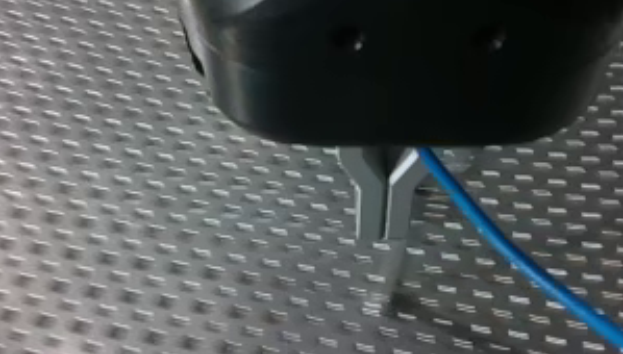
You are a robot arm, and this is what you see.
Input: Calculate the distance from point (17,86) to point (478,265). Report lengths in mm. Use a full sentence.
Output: In the real scene, point (17,86) and point (478,265) are separated by 314 millimeters, point to point.
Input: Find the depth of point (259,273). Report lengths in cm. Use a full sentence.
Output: Point (259,273) appears at a camera distance of 35.5 centimeters.
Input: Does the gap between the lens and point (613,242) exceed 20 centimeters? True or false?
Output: True
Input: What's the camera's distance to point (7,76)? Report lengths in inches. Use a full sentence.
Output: Seen from the camera, point (7,76) lies at a depth of 16.9 inches.
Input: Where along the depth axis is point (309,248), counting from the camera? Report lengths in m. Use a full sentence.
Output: Relative to the camera, point (309,248) sits at a depth of 0.361 meters.
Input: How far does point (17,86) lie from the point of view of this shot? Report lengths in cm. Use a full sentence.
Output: Along the camera's viewing axis, point (17,86) is 42.5 centimeters out.
